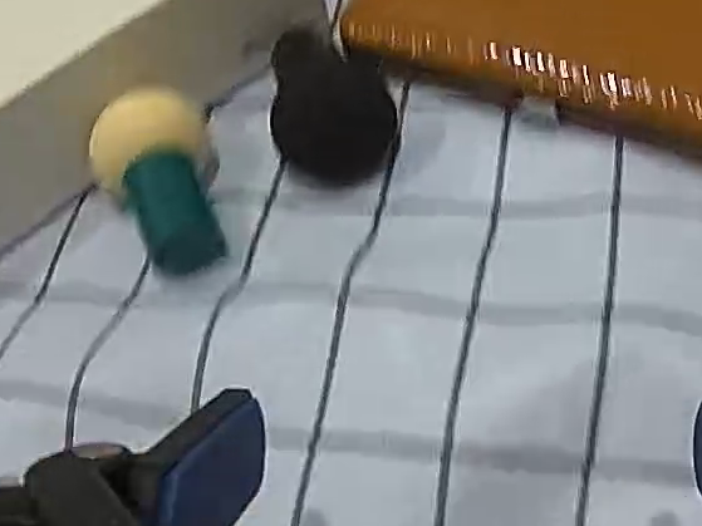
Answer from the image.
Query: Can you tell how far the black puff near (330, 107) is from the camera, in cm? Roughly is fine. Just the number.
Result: 27
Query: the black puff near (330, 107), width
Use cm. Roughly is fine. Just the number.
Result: 4
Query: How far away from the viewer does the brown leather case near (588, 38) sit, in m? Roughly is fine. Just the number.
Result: 0.28
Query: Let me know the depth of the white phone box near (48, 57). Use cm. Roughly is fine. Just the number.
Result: 26
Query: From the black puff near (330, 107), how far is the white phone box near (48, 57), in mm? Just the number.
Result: 88
